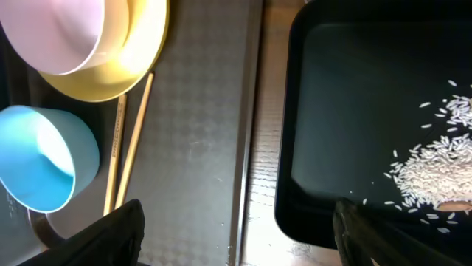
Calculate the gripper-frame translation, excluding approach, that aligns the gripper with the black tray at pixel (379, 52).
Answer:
11.4 cm to the right / 5.1 cm up.
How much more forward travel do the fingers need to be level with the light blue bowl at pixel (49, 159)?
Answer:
Approximately 18.9 cm.
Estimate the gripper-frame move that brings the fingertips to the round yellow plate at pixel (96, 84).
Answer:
15.1 cm to the left / 1.1 cm up / 18.4 cm forward.
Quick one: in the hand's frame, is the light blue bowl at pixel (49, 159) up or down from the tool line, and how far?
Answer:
8.9 cm down.
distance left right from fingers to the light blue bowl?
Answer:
23.9 cm to the left.
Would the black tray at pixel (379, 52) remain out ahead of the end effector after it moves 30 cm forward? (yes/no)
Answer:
No.
